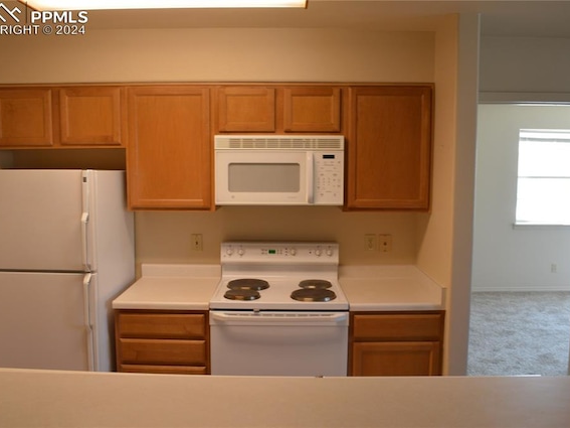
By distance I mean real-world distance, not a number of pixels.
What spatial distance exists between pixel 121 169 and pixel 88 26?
0.90 m

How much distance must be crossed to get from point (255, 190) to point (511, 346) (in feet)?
9.54

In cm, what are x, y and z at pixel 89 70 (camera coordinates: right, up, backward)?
(-124, 91, -232)

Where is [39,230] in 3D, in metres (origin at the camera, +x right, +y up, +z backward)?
(-1.37, -0.09, -2.03)

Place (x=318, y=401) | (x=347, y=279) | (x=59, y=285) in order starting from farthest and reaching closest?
(x=347, y=279), (x=59, y=285), (x=318, y=401)

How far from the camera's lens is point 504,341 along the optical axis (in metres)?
3.52

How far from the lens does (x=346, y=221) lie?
2.63 m

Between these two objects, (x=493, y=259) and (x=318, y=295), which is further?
(x=493, y=259)

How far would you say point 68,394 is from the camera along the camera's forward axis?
75 centimetres

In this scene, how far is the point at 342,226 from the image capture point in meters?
2.63

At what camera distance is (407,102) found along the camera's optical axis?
2.28 meters

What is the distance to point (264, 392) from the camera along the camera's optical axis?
2.47 ft

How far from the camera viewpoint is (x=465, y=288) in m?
2.07

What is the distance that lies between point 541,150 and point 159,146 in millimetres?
5044

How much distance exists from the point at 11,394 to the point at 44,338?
5.27 feet

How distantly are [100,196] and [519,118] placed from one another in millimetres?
5074

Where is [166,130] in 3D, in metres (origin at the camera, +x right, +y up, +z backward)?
(-0.74, 0.52, -2.28)

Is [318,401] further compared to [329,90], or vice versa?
[329,90]

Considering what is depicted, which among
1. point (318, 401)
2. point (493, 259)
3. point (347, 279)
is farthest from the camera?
point (493, 259)

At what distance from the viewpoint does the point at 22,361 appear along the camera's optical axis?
2.10 metres

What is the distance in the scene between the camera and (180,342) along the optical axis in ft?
6.96

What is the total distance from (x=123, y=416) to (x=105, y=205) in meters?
1.70
